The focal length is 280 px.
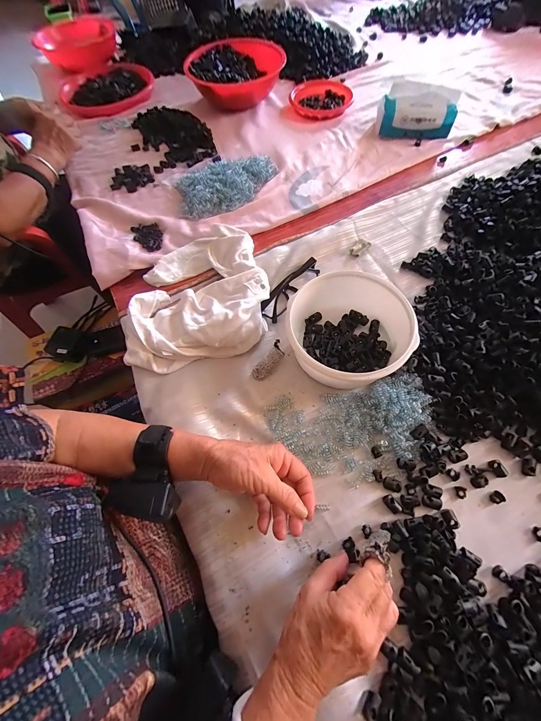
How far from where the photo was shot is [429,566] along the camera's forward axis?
0.937 ft

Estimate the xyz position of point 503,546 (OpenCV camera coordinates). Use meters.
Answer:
(0.258, 0.206, 0.304)

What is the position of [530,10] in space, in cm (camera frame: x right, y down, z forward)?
(81.7, -110.0, 86.5)

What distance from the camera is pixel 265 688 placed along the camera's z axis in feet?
0.740

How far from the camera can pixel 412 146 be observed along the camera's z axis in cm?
62.6

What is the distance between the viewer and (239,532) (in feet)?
1.041

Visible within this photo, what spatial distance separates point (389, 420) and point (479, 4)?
1473 mm

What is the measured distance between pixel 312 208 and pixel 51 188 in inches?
21.08

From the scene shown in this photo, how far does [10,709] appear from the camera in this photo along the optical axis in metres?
0.151

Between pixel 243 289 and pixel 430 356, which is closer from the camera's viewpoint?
pixel 430 356

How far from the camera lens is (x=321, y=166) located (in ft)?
2.069

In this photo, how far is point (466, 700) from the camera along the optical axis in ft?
0.799

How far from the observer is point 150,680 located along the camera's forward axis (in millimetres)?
230

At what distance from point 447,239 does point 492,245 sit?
68mm

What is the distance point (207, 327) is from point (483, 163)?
688 millimetres

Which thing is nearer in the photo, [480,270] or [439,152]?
[480,270]

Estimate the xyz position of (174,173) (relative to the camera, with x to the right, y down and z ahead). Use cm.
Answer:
(-24.3, -47.4, 69.7)

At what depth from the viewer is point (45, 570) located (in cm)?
20.4

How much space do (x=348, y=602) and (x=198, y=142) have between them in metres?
0.956

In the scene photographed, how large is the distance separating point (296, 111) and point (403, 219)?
0.500m

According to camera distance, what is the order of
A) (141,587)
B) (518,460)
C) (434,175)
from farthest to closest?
(434,175), (518,460), (141,587)

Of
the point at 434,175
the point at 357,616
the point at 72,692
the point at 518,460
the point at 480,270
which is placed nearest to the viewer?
the point at 72,692

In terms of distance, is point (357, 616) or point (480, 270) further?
point (480, 270)
